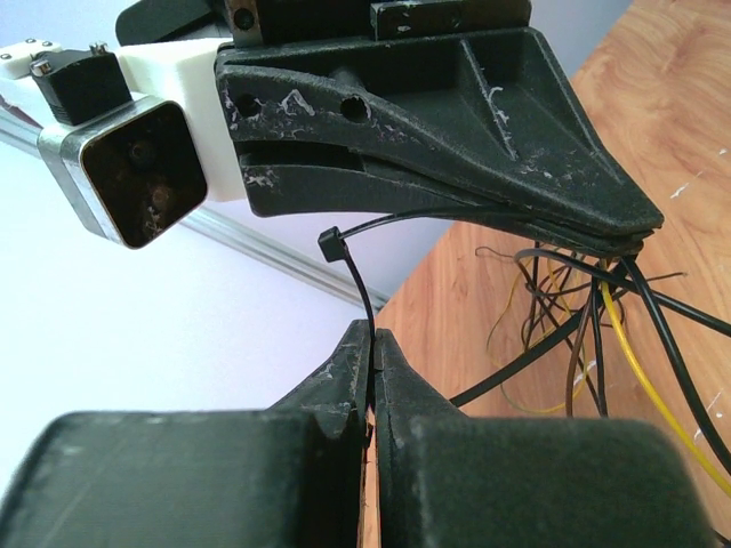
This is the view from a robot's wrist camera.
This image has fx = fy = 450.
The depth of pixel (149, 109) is 14 cm.
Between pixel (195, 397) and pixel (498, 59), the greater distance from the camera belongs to pixel (195, 397).
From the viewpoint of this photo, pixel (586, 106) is 47 cm away.
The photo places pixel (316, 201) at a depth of 15 cm.
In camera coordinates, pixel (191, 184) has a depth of 17 cm.
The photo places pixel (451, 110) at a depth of 14 cm.
